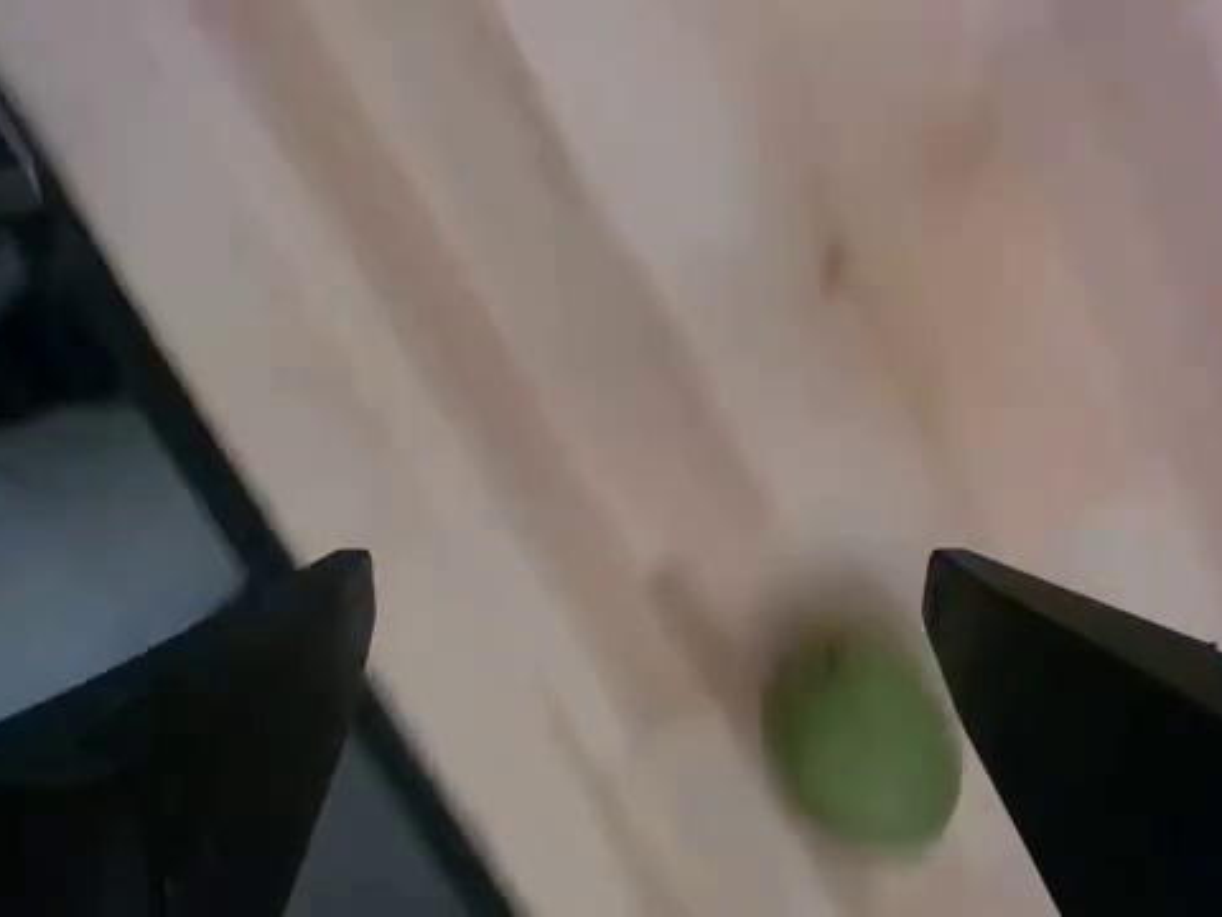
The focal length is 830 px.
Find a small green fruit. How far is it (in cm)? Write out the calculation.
Pixel: (864, 742)
Edge pixels: (800, 638), (923, 850)
Size in pixels = sqrt((923 - 800)**2 + (850 - 638)**2) = 245 px
True size ~ 6.0 cm
Depth = focal length * true size / size in pixels = 830 * 6.0 / 245 = 20.3 cm
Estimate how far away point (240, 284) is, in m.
0.246
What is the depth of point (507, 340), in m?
0.232
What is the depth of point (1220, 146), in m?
0.183
